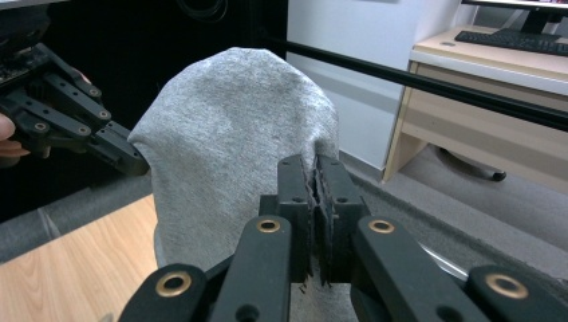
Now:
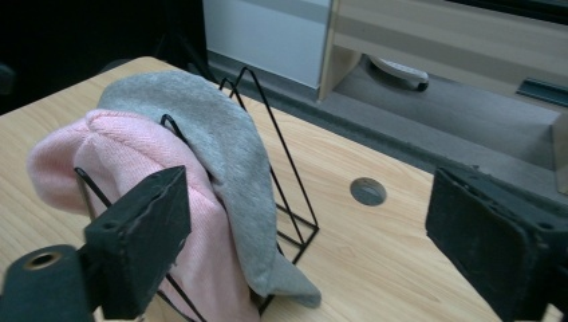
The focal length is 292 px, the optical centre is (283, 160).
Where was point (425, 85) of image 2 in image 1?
[502, 175]
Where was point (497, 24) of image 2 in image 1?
out of view
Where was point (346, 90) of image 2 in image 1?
[412, 172]
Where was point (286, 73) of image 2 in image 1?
[353, 151]
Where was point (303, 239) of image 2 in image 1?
out of view
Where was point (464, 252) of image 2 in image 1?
on the gripper
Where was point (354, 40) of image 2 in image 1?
[423, 131]
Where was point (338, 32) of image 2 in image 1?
[406, 122]
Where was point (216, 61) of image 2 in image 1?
hidden
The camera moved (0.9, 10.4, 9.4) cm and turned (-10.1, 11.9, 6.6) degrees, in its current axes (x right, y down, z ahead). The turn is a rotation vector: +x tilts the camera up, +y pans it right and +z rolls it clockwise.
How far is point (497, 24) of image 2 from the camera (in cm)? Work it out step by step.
Match in image 1: out of view, so can't triangulate
Depth ≈ 101.2 cm
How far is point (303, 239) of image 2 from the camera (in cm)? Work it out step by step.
Match in image 1: out of view, so can't triangulate
Depth ≈ 32.9 cm
